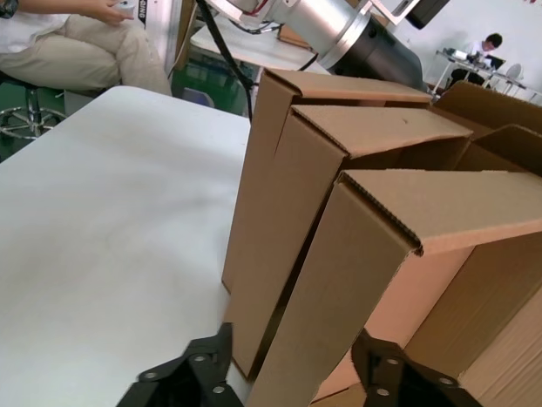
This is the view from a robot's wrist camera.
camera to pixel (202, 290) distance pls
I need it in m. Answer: 0.37 metres
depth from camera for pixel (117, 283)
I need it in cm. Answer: 34 centimetres
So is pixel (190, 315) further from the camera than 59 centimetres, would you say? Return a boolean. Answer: false
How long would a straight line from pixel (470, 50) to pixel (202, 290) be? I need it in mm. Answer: 5110 millimetres
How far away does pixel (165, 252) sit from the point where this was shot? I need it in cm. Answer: 40 centimetres
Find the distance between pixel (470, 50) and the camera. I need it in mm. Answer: 4265 millimetres
